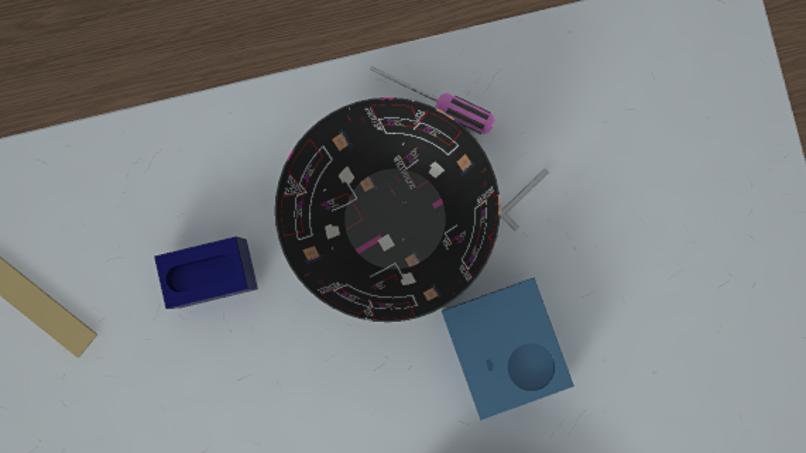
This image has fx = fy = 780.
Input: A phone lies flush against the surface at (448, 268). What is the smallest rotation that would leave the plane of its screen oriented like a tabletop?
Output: About 55 degrees.
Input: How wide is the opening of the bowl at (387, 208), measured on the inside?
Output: About 155 mm.
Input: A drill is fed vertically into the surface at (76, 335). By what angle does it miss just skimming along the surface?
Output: About 90 degrees.
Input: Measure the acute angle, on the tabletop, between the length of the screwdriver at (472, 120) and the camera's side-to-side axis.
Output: About 26 degrees.
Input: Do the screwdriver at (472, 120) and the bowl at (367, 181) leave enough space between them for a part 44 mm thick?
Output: No.
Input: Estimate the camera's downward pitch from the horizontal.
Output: About 84 degrees.
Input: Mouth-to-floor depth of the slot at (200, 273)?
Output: About 12 mm.
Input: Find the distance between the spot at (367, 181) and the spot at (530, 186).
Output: About 127 mm.
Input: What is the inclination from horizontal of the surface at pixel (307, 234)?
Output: About 60 degrees.
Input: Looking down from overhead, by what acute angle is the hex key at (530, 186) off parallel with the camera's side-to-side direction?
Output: About 44 degrees.
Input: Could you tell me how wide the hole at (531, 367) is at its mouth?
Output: About 35 mm.
